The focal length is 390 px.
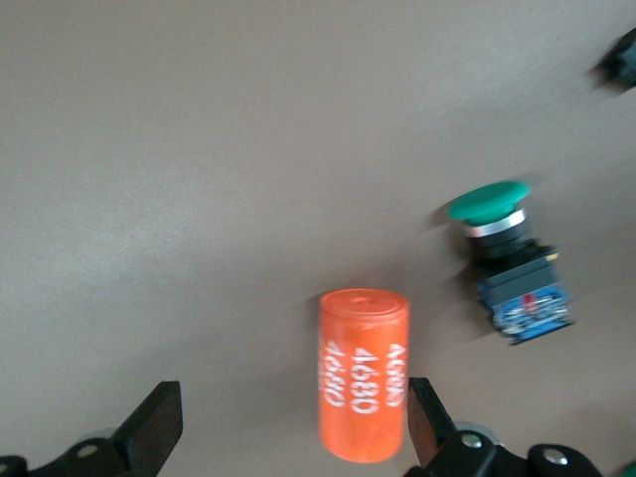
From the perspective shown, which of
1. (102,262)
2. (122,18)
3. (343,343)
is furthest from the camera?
(102,262)

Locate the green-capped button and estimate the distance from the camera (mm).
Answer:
(506,260), 196 mm

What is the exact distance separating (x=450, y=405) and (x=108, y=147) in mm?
255

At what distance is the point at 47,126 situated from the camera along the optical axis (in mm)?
224

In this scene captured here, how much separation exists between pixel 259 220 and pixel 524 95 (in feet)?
0.516

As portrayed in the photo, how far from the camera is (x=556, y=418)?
0.228 metres

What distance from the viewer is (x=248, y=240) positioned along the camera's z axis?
0.738 feet

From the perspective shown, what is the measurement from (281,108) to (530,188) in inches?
5.61

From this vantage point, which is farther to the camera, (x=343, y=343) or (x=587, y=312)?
(x=587, y=312)

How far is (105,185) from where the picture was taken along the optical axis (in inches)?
8.91

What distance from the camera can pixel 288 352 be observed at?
23.4 cm

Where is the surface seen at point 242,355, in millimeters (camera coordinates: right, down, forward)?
(-48, 69, 237)

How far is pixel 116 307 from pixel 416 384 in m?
0.190

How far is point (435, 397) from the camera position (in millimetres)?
132

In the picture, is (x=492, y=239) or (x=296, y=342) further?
(x=296, y=342)

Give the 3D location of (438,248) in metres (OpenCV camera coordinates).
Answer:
(0.067, 0.003, 0.218)

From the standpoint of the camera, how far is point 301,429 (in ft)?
0.795

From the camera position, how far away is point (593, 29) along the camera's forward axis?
0.632 ft

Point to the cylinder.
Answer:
[364, 389]
